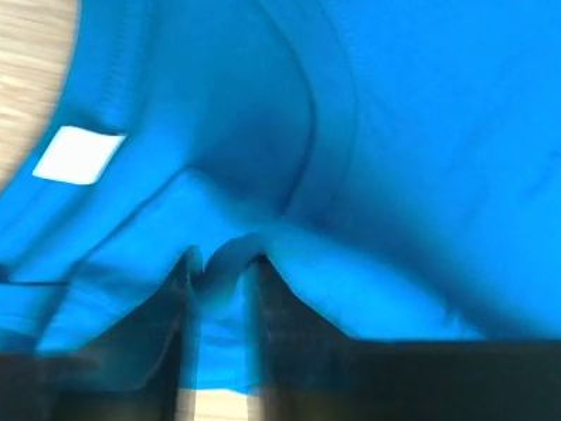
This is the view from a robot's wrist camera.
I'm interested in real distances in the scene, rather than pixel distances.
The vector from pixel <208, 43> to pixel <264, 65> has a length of 20 millimetres.
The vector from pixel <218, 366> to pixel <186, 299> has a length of 170 millimetres.
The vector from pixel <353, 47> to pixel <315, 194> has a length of 61 millimetres.
